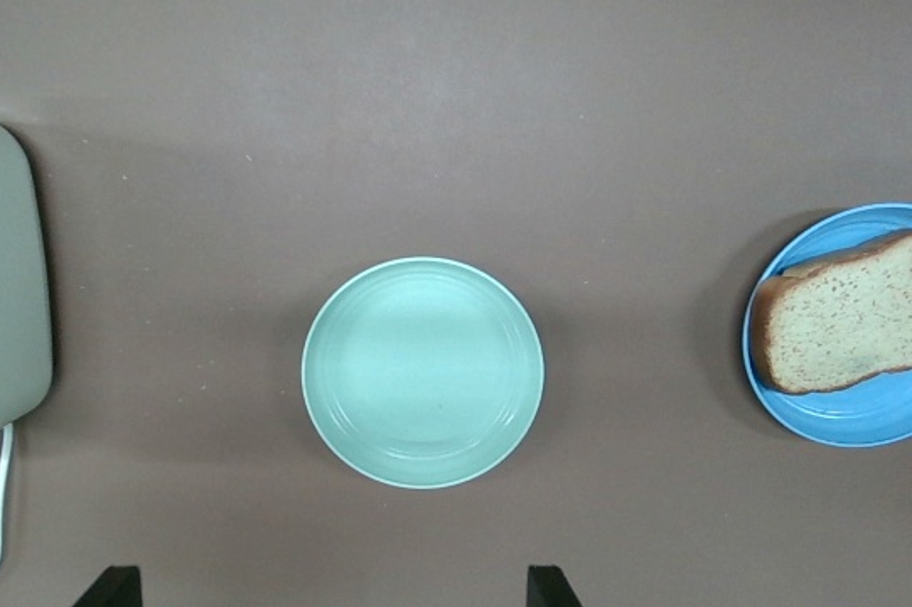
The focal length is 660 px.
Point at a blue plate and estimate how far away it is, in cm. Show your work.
Location: (423, 366)
Opposite edges: (302, 373), (543, 373)
Apparent span = 543 - 302 = 241 px
Real span ≈ 19.9 cm
Depth = focal length * real span / apparent span = 660 * 19.9 / 241 = 54.5 cm
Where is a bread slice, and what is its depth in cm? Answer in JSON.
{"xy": [831, 317], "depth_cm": 50.1}
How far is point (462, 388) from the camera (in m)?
0.558
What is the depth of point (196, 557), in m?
0.612
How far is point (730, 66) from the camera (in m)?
0.497
